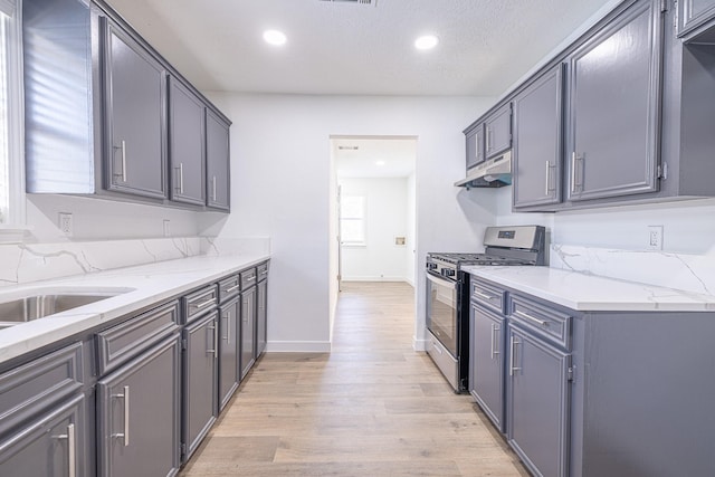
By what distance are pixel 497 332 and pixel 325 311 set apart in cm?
173

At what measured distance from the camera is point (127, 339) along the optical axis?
114cm

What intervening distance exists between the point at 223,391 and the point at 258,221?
1.60 metres

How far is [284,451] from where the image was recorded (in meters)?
1.75

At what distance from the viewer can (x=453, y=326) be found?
2.41 meters

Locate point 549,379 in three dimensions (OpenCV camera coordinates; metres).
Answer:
(0.84, 0.62, 1.39)

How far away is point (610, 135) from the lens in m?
1.48

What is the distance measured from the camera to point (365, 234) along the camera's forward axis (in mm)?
7648

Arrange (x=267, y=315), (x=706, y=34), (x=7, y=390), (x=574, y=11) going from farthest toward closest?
(x=267, y=315) → (x=574, y=11) → (x=706, y=34) → (x=7, y=390)

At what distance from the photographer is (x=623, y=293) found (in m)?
1.33

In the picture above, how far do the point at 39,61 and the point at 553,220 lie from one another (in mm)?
3145

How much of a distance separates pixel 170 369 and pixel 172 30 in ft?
7.18

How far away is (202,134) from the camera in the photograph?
2521 millimetres

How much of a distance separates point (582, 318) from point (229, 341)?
2.00 metres

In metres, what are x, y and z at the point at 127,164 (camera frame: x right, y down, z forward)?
(-1.20, -0.39, 1.66)

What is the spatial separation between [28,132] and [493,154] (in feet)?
9.54

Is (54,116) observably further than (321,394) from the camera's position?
No

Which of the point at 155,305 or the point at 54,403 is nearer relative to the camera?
the point at 54,403

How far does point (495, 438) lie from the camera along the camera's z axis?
74.0 inches

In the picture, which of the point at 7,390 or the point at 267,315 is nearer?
the point at 7,390

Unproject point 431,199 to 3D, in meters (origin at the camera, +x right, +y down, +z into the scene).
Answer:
(0.75, -0.39, 3.19)

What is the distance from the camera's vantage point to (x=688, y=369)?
1.17 metres

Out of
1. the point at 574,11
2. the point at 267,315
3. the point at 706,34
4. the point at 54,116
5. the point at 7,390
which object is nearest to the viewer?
the point at 7,390
